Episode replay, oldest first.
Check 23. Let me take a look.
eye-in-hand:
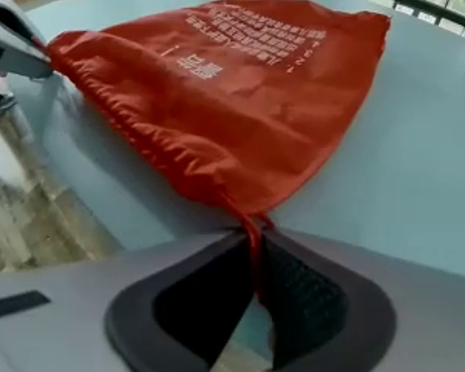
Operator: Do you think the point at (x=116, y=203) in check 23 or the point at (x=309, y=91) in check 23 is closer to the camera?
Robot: point at (x=116, y=203) in check 23
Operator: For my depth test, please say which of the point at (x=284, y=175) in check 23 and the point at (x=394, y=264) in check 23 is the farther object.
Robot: point at (x=284, y=175) in check 23
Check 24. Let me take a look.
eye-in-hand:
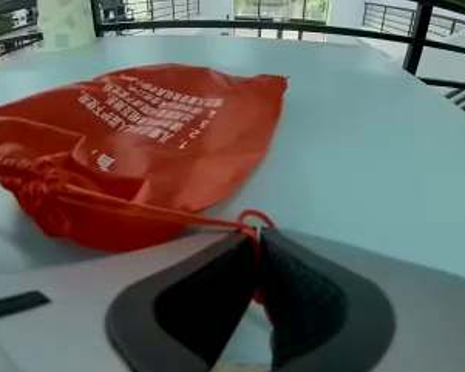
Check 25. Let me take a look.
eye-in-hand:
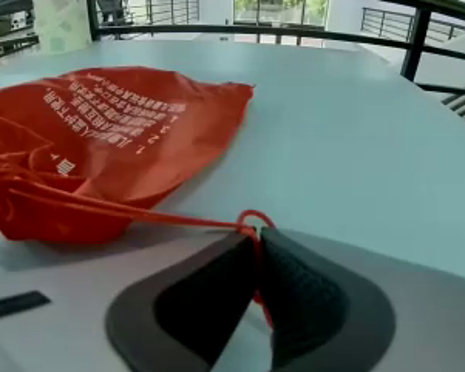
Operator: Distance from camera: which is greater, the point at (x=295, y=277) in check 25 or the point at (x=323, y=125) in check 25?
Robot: point at (x=323, y=125) in check 25
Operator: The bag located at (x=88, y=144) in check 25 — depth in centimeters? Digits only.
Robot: 19.3
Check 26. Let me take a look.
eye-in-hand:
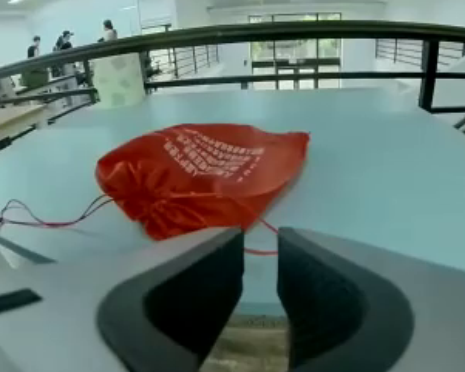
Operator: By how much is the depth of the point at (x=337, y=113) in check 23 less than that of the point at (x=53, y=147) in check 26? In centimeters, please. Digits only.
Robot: 36.7
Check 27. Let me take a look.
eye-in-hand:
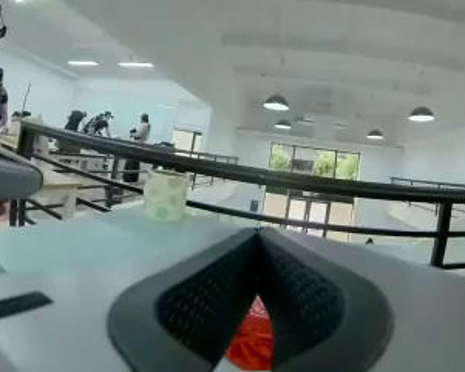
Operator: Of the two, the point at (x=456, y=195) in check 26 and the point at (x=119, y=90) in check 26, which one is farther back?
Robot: point at (x=119, y=90) in check 26
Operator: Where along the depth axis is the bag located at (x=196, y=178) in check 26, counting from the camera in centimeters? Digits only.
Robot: 33.3
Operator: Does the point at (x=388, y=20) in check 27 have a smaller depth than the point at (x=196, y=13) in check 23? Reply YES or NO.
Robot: NO
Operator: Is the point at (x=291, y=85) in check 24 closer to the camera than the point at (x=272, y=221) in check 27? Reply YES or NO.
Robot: YES
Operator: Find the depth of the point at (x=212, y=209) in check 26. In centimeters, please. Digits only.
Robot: 22.2
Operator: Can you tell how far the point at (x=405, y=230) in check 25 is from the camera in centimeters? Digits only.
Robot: 15.3
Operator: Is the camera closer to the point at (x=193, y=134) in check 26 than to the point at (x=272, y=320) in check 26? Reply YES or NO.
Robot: NO
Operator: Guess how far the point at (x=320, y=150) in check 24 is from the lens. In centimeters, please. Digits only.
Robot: 22.0
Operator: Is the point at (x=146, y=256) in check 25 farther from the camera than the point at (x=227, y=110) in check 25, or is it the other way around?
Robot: point at (x=227, y=110) in check 25
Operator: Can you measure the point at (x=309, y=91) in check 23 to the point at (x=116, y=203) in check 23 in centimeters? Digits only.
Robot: 15.8
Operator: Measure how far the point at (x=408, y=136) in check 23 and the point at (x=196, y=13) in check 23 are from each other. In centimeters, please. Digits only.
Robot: 26.6
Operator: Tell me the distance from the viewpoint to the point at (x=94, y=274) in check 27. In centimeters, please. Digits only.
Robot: 49.6
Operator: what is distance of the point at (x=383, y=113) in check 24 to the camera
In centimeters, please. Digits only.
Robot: 27.3
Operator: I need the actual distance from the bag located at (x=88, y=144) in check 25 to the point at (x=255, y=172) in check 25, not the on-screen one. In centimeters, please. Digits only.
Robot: 15.1
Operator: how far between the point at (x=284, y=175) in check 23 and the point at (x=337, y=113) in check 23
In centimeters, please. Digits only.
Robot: 6.8
